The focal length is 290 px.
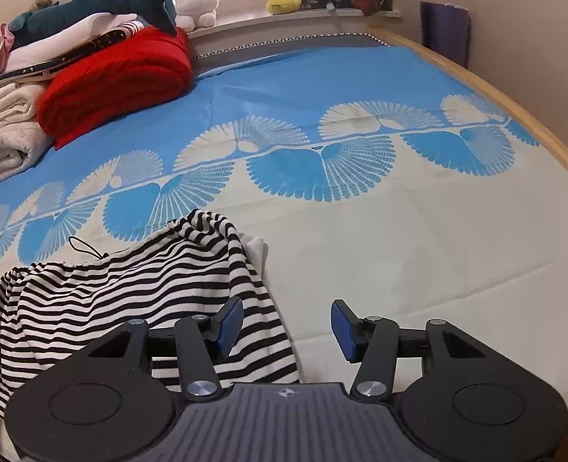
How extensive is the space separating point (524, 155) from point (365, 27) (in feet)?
3.572

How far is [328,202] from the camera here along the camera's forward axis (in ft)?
1.342

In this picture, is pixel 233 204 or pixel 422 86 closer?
pixel 233 204

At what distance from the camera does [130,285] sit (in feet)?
0.984

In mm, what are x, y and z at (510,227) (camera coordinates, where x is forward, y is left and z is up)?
(327, -332, 7)

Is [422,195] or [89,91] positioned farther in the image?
[89,91]

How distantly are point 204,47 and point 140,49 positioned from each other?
1.713 ft

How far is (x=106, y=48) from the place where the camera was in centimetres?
68.8

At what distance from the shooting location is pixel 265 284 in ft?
1.099

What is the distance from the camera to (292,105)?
0.635 metres

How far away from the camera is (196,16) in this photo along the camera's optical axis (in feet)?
3.424

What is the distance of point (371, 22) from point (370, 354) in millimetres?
1519

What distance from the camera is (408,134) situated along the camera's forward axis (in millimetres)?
505

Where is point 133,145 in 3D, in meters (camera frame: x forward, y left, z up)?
(0.649, 0.387, 0.222)

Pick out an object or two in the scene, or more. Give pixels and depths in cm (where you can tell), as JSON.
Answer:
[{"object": "garment", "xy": [110, 287], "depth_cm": 30.5}, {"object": "shark plush", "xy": [97, 9]}, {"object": "bed cover", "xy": [405, 248], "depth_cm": 33.7}, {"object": "red folded blanket", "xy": [117, 82], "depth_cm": 70.6}]

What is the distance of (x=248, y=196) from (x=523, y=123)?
0.650m

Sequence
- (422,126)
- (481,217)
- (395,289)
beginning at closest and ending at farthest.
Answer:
(395,289), (481,217), (422,126)

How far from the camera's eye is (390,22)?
3.543 ft
